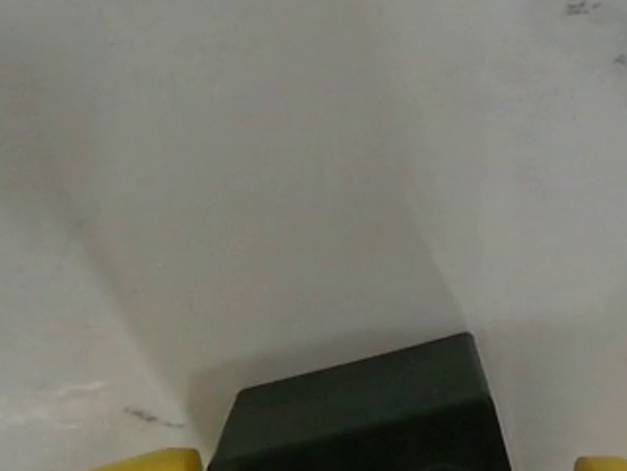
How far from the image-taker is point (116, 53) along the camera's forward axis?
9.3 cm

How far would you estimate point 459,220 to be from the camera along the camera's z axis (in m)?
0.094

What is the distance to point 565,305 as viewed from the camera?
0.312 ft

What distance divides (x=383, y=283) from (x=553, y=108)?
30 millimetres

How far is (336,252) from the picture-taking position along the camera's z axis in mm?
96

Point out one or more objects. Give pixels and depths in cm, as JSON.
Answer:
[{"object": "marble table", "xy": [582, 14], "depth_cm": 8.7}]

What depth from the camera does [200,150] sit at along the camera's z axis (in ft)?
0.311

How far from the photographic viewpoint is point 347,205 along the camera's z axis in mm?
95

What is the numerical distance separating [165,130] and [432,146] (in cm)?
3.2

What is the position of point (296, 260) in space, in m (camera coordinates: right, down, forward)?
(-0.002, 0.003, 0.097)

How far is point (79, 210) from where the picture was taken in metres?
0.098

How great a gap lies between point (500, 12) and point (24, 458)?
0.274 feet

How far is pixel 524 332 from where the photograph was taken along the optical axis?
96 millimetres

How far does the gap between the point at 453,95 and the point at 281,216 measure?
0.084 ft

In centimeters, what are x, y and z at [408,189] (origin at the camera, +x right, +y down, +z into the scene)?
(1.2, -0.6, 9.4)
